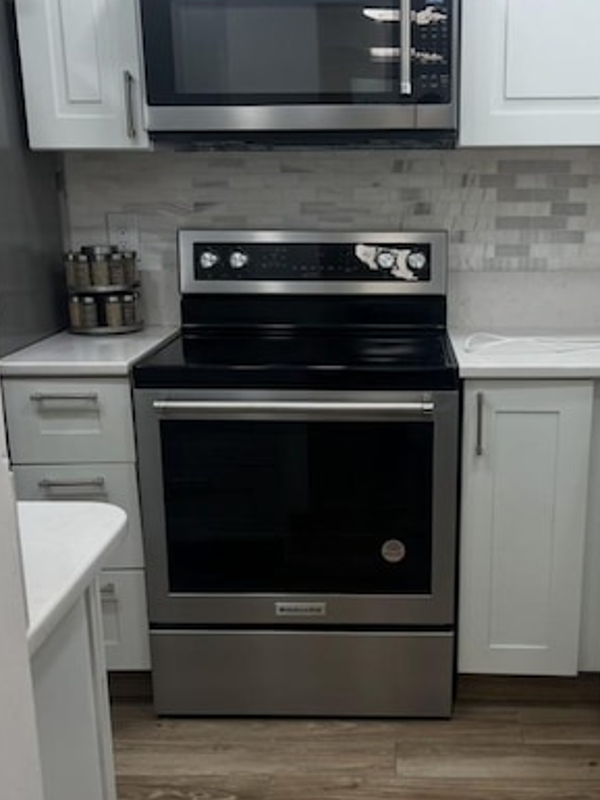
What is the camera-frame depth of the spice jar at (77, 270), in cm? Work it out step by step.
Edges: (76, 250), (79, 291)
Actual size across the view ≈ 11.0 cm
Apparent size = √((79 - 76)² + (291 - 250)²) = 41 px
Focal length ≈ 990 px
Distance = focal length × actual size / apparent size = 990 × 11.0 / 41 = 265.6 cm
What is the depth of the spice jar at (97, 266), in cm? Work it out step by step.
Edges: (97, 245), (97, 287)
Actual size across the view ≈ 11.3 cm
Apparent size = 287 - 245 = 42 px
Distance = focal length × actual size / apparent size = 990 × 11.3 / 42 = 266.4 cm
